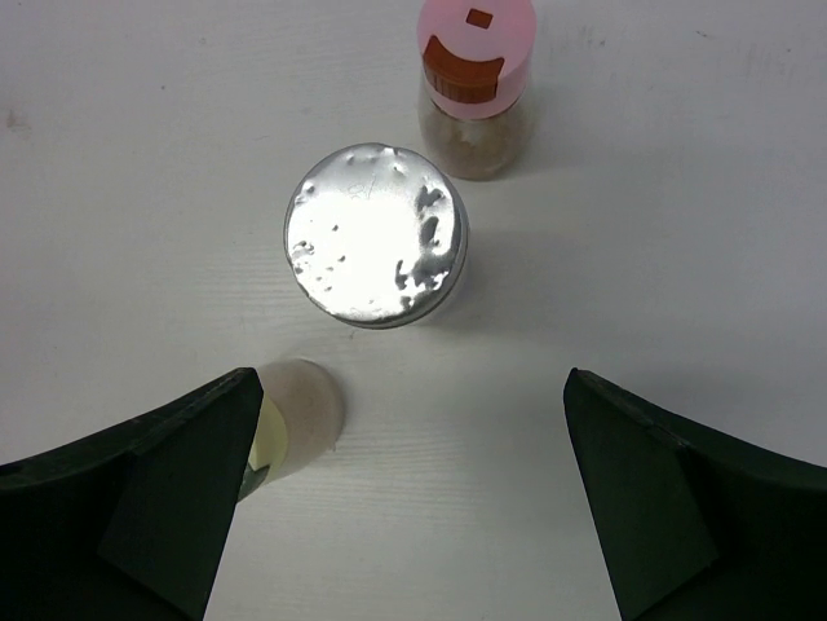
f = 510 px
Lateral offset direction of the pink-capped bottle at 474,42 relative to the TCP: left or right? Reply in plain English.
Horizontally, the pink-capped bottle at 474,42 is offset from the gripper to the right.
Depth of the pink-capped bottle at 474,42 from the viewer, in meters? Reply in plain English.
Measured from the camera, the pink-capped bottle at 474,42 is 0.195 m away.
